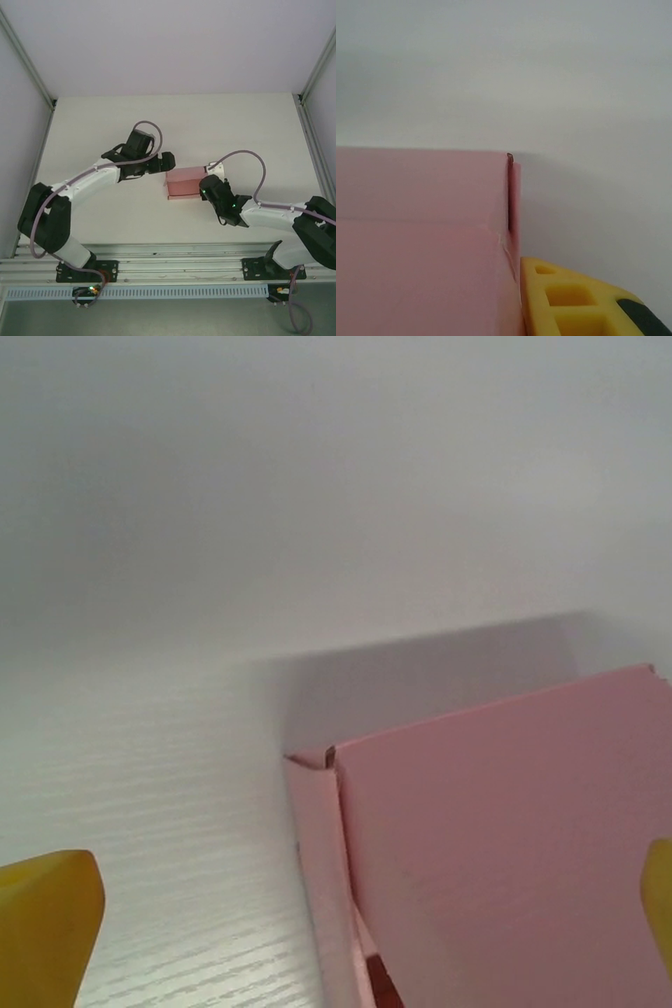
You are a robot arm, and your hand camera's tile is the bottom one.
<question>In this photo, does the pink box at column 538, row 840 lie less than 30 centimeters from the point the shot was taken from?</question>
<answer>yes</answer>
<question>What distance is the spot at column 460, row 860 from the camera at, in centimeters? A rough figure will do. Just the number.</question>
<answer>14</answer>
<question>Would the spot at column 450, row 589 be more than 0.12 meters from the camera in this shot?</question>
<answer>yes</answer>
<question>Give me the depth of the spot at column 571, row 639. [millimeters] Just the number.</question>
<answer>256</answer>
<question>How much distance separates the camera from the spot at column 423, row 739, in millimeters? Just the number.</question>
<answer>175</answer>
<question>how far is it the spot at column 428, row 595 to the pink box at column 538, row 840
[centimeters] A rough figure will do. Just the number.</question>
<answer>11</answer>
